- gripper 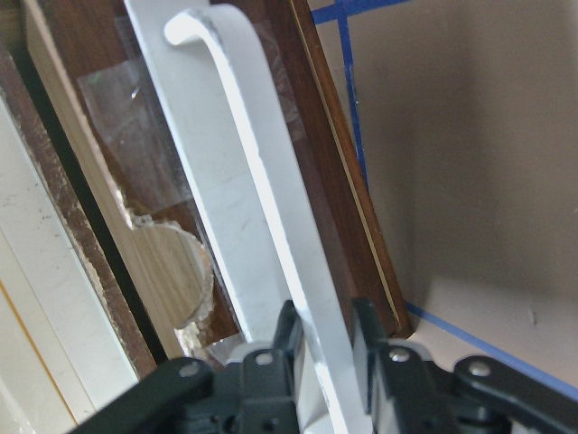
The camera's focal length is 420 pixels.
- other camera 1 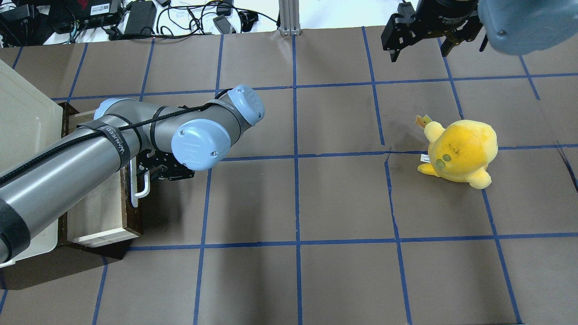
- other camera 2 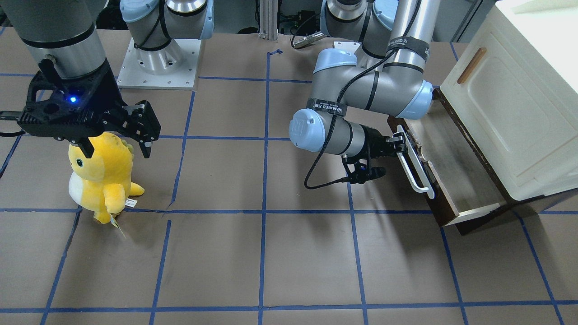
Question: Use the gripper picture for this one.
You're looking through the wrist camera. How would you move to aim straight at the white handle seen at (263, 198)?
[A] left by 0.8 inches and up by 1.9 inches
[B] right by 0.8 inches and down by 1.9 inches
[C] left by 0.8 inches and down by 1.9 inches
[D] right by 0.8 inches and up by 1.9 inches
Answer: A

